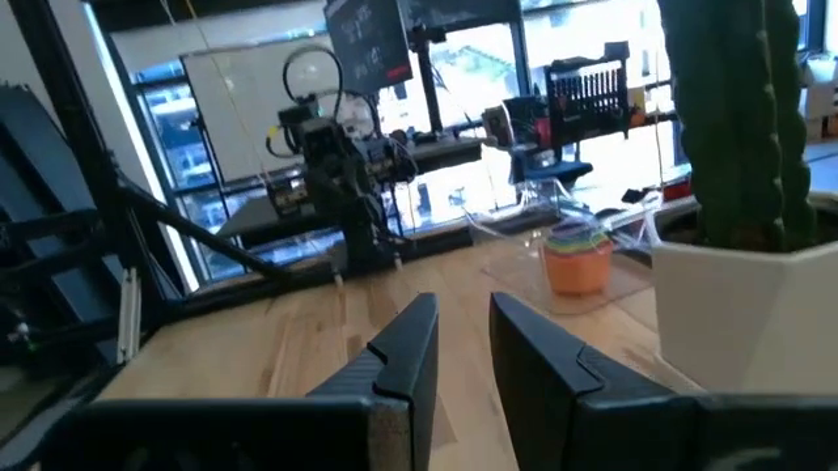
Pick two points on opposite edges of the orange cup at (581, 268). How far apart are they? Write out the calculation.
True span ≈ 7.5 cm
Edges: (546, 271), (609, 267)
Span in the image = sqrt((609 - 546)^2 + (271 - 267)^2) = 63 px
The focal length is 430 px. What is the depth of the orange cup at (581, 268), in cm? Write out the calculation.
Depth = focal length * true span / span in the image = 430 * 7.5 / 63 = 51.2 cm
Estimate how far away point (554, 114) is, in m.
2.51
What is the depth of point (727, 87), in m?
0.25
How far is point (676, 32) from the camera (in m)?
0.26
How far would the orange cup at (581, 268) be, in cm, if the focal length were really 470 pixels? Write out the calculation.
Depth = focal length * true span / span in the image = 470 * 7.5 / 63 = 56.0 cm
